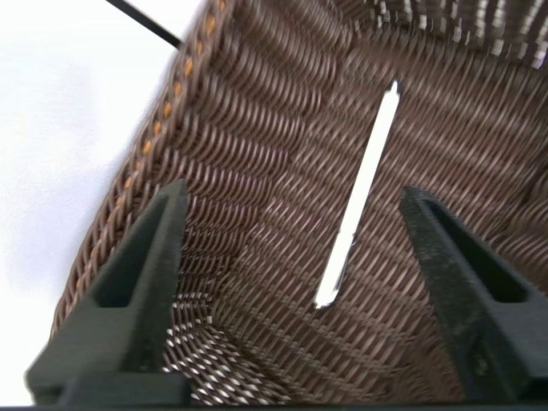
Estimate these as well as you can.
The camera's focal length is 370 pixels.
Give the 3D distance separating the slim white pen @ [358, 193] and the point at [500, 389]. 0.155 meters
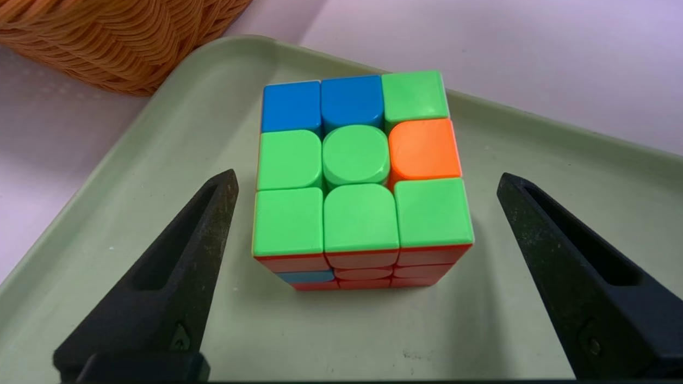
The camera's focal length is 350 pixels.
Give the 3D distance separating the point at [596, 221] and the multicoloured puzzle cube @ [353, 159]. 0.111 meters
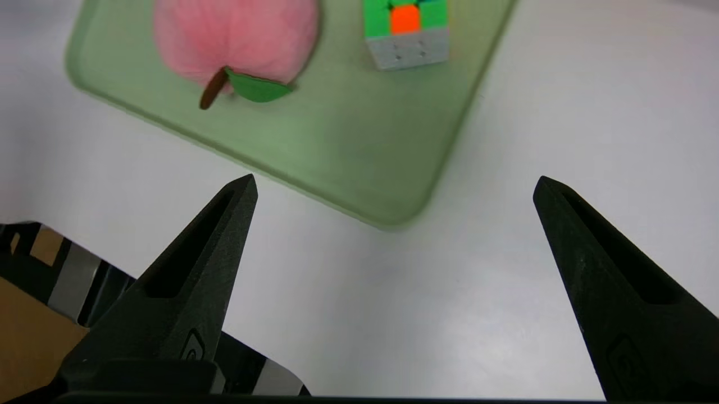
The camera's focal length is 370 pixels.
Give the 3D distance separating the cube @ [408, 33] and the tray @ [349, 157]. 0.103 meters
